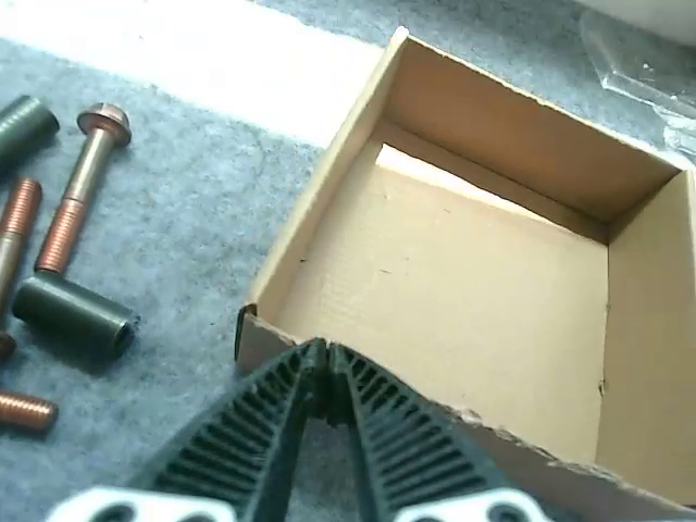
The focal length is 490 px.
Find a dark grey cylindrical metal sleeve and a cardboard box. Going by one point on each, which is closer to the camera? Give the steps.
Dark grey cylindrical metal sleeve: at (54, 305), depth ≈ 15.6 cm
Cardboard box: at (482, 241), depth ≈ 23.7 cm
Comparison: 15.6 < 23.7
Answer: dark grey cylindrical metal sleeve
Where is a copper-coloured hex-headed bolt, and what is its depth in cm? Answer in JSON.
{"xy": [25, 412], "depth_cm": 14.7}
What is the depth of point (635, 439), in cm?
18.2
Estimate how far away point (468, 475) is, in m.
0.082
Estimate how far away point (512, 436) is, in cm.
14.2
